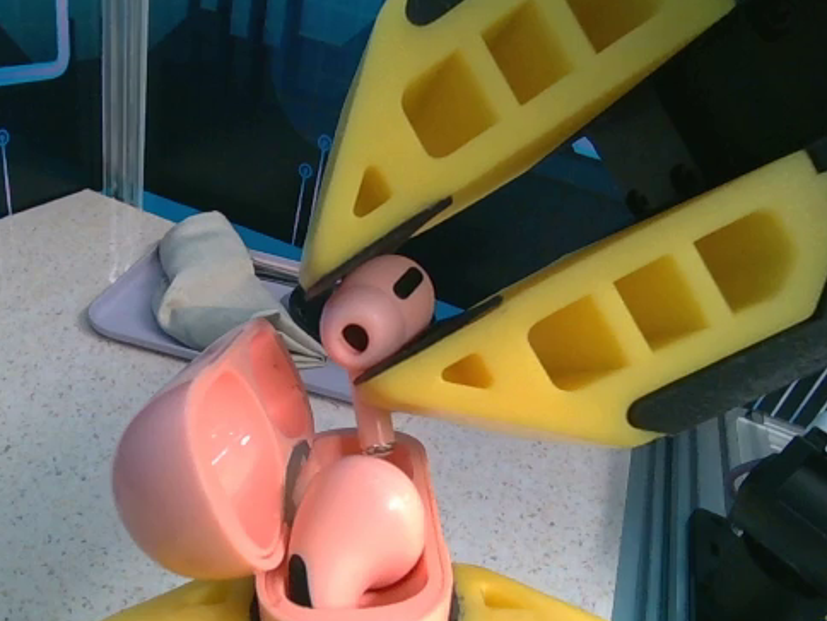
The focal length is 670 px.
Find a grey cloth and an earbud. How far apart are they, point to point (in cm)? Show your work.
Grey cloth: at (209, 293), depth ≈ 62.7 cm
Earbud: at (357, 529), depth ≈ 7.3 cm
Gap across the image ≈ 15.6 cm
Depth gap = 62.7 - 7.3 = 55.4 cm
Total distance = √(gap across the image² + depth gap²) = √(15.6² + 55.4²) = 57.6 cm
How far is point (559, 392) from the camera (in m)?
0.087
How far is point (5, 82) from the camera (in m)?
0.689
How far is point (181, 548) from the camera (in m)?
0.070
